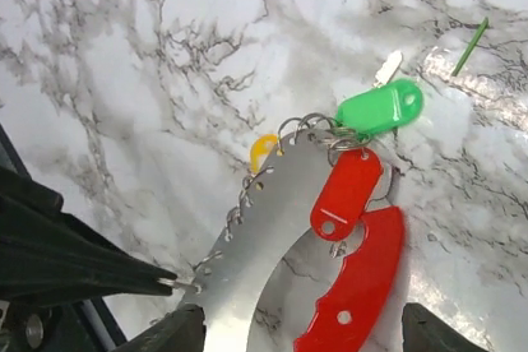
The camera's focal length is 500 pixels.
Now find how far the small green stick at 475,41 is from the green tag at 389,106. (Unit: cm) about 4.8 cm
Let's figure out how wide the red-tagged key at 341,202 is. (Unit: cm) about 2.1 cm
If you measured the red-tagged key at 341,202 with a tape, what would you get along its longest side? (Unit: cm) about 4.8 cm
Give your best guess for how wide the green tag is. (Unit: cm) about 2.3 cm
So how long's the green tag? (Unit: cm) about 4.4 cm
